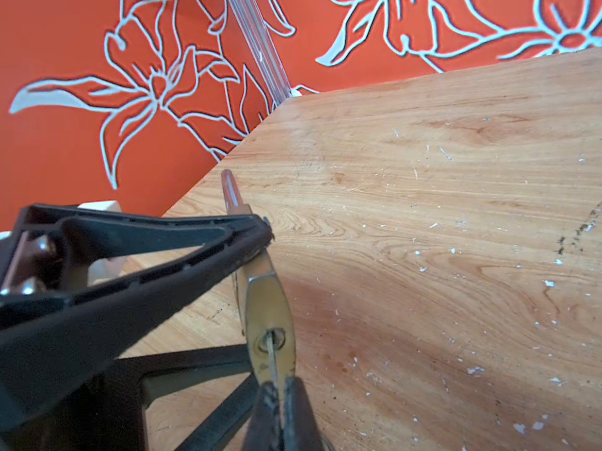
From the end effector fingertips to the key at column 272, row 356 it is 2 centimeters.
